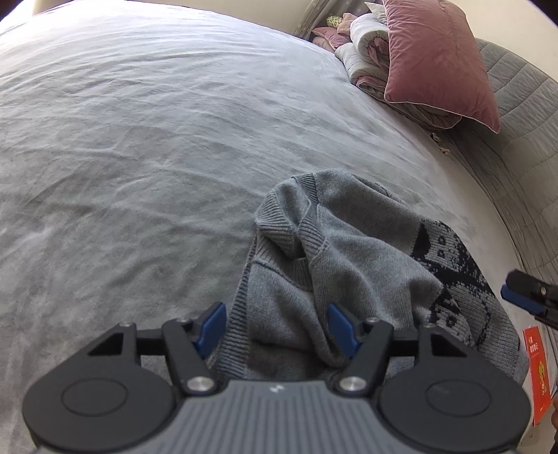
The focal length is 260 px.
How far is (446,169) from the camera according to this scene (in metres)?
0.606

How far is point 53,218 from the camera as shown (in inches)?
5.41

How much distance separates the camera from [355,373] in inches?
2.52

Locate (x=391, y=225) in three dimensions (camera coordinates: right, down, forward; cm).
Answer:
(10.2, -1.9, 21.7)

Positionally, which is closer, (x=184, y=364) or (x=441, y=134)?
(x=184, y=364)

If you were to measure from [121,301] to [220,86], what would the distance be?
0.345m

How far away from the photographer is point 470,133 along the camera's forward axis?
75.5cm

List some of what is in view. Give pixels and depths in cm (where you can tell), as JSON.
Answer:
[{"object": "grey quilted headboard", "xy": [523, 140]}, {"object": "red card", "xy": [539, 370]}, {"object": "grey bed sheet", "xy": [140, 140], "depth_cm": 21.3}, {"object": "pink pillow", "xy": [436, 59], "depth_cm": 51.3}, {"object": "grey knit sweater", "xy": [349, 251], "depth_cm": 18.5}]

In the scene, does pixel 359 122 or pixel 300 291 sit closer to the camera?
pixel 300 291

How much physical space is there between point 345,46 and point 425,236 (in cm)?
117.1

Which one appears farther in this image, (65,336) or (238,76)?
(238,76)

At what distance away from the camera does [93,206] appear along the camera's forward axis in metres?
0.158

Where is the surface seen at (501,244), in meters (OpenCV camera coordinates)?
(0.594, -0.004, 0.500)

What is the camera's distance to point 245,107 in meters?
0.328

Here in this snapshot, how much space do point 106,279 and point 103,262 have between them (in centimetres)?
1.3

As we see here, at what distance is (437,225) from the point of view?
8.72 inches

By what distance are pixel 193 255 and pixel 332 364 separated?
11.6 cm

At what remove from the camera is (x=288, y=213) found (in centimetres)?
19.6
